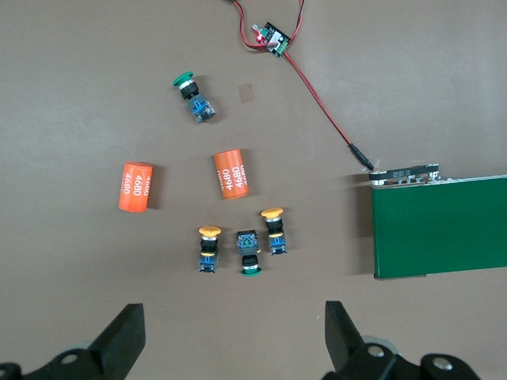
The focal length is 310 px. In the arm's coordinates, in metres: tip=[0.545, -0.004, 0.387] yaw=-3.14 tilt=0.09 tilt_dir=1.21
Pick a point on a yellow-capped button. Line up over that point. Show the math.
Yellow-capped button: at (210, 231)
Going straight down, the gripper lands at: (257, 190)
Error right in the image ≈ -0.082 m
Error up in the image ≈ -0.066 m
Image right, in the arm's axes = (cos(yaw), sin(yaw)) = (cos(-3.14), sin(-3.14)) = (-1.000, -0.002)
Image up, in the arm's axes = (-sin(yaw), cos(yaw)) = (0.002, -1.000)
Move = error right × image right + error up × image up = -0.082 × (-1.000, -0.002) + (-0.066) × (0.002, -1.000) = (0.082, 0.066) m
New position = tip + move = (0.545, -0.004) + (0.082, 0.066) = (0.627, 0.062) m
Distance to move = √(0.082² + 0.066²) = 0.105 m
Already lined up (within 0.02 m)? 0.105 ≥ 0.02, so no
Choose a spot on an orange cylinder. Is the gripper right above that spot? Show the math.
Orange cylinder: at (227, 161)
Going straight down, the gripper lands at: (257, 190)
Error right in the image ≈ -0.047 m
Error up in the image ≈ 0.055 m
Image right, in the arm's axes = (cos(yaw), sin(yaw)) = (cos(-3.14), sin(-3.14)) = (-1.000, -0.002)
Image up, in the arm's axes = (-sin(yaw), cos(yaw)) = (0.002, -1.000)
Move = error right × image right + error up × image up = -0.047 × (-1.000, -0.002) + 0.055 × (0.002, -1.000) = (0.047, -0.055) m
New position = tip + move = (0.545, -0.004) + (0.047, -0.055) = (0.592, -0.059) m
Distance to move = √(0.047² + (-0.055)²) = 0.072 m
Lined up (within 0.02 m)? 0.072 ≥ 0.02, so no
